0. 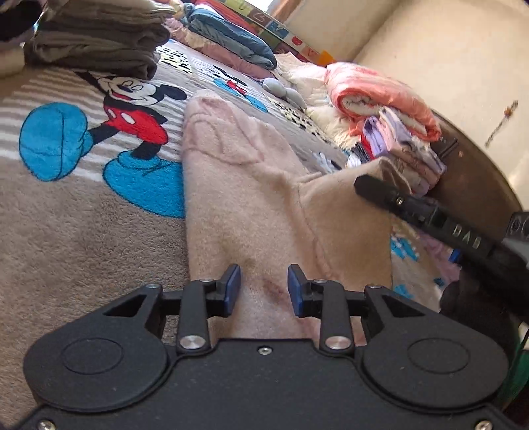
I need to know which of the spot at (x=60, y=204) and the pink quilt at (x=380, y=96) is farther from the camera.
pink quilt at (x=380, y=96)
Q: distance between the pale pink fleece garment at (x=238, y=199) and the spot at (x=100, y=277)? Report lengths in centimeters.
13.3
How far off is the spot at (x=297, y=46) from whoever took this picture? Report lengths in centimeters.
152.3
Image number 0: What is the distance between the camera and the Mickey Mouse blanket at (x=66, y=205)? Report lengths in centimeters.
12.7
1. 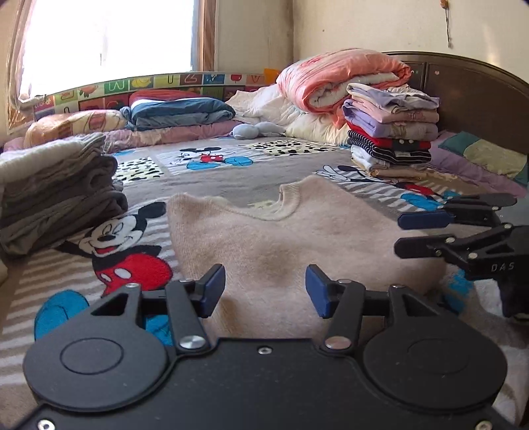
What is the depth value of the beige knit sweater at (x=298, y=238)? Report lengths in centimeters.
22.7
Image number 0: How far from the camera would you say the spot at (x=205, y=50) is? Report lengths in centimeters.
95.7
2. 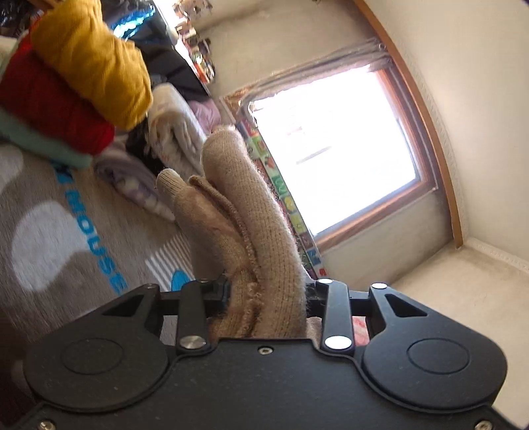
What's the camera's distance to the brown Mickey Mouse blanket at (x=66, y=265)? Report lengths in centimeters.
20.5
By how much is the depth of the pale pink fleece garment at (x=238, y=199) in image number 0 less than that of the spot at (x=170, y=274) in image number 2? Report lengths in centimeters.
22.7
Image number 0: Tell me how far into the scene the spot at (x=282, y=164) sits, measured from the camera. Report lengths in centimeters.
35.4
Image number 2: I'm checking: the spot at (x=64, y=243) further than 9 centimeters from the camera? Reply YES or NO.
YES.
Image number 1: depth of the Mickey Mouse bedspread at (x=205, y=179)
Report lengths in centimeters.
52.9
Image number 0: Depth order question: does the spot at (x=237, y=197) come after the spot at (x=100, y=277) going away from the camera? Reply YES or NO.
YES.
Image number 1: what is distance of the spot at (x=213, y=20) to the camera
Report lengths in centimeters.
136.5
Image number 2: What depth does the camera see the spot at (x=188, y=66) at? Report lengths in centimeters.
124.5
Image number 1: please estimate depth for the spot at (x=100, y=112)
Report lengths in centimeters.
97.3
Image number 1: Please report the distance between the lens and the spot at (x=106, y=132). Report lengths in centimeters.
95.3
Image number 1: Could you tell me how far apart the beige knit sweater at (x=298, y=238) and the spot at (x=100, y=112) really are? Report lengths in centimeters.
126.6
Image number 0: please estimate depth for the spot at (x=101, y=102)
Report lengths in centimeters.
23.1
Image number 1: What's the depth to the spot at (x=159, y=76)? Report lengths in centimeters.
131.5
